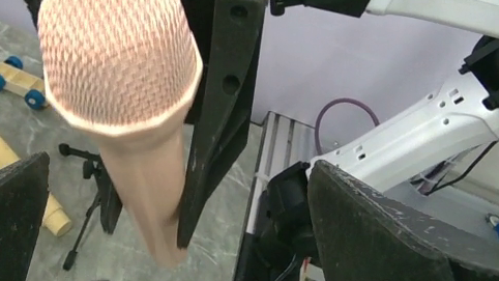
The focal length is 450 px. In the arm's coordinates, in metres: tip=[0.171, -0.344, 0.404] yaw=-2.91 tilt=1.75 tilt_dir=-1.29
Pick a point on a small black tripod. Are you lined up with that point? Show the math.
Small black tripod: pixel (107, 201)
Where the gripper would land if lowered vertically: (177, 166)
Offset right in the image ≈ -0.019 m
Offset up in the image ≈ 0.033 m (measured in the arm's xy plane; from this camera angle, the point appears below the landing spot)
Image right, in the arm's axes = (cos(yaw), sin(yaw)) = (cos(-2.91), sin(-2.91)) = (-0.973, -0.230)
Image up, in the arm's axes = (-sin(yaw), cos(yaw)) = (0.230, -0.973)
Move = offset right * image right + offset up * image up = -0.019 * (-0.973, -0.230) + 0.033 * (0.230, -0.973) = (0.026, -0.028) m
Target = tip + move = (0.171, -0.344) + (0.026, -0.028) = (0.197, -0.372) m
Distance to move = sqrt(0.026^2 + (-0.028)^2) = 0.038 m
Lined up (within 0.02 m)? 0.038 >= 0.02, so no
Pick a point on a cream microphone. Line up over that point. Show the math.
Cream microphone: pixel (118, 44)
Where the gripper would land if lowered vertically: (177, 166)
Offset right in the image ≈ -0.027 m
Offset up in the image ≈ -0.004 m
Image right, in the arm's axes = (cos(yaw), sin(yaw)) = (cos(-2.91), sin(-2.91)) = (-0.973, -0.230)
Image up, in the arm's axes = (-sin(yaw), cos(yaw)) = (0.230, -0.973)
Move = offset right * image right + offset up * image up = -0.027 * (-0.973, -0.230) + (-0.004) * (0.230, -0.973) = (0.025, 0.010) m
Target = tip + move = (0.171, -0.344) + (0.025, 0.010) = (0.196, -0.334) m
Distance to move = sqrt(0.025^2 + 0.010^2) = 0.027 m
Lined up before moving (within 0.02 m)? 0.027 >= 0.02, so no
